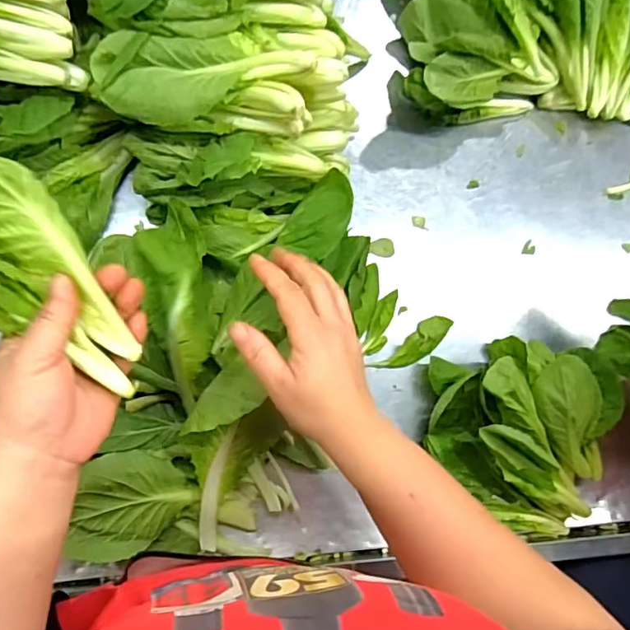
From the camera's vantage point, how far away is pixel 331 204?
1.677 ft

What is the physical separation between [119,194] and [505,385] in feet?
1.304

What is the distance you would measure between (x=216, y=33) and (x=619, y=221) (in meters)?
0.471

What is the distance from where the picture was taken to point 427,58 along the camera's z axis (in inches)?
22.62

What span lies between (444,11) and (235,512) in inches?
20.77

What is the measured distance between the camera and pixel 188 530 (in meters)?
0.472

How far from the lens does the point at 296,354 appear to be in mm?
383

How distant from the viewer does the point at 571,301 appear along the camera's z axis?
61.6 cm

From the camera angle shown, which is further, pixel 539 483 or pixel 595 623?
pixel 539 483

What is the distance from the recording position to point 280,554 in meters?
0.489

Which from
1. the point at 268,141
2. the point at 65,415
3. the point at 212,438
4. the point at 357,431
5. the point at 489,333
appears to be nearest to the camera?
the point at 65,415

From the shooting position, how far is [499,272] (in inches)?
24.01

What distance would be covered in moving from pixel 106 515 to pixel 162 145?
0.315 m

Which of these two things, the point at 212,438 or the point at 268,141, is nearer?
the point at 212,438

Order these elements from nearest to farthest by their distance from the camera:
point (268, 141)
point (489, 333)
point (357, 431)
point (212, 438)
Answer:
point (357, 431) → point (212, 438) → point (268, 141) → point (489, 333)

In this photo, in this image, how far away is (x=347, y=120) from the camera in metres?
0.526

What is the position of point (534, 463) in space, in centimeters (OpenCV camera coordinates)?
(20.4, 14.1, 50.9)

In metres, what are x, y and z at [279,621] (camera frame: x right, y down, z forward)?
(-0.016, 0.141, 0.235)

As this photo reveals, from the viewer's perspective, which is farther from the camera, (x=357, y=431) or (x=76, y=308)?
(x=357, y=431)

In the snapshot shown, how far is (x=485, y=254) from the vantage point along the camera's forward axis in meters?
0.607

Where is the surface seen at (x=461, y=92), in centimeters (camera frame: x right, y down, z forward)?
(14.1, -21.1, 57.5)

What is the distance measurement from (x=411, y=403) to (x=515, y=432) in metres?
0.106

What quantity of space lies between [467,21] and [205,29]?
0.270m
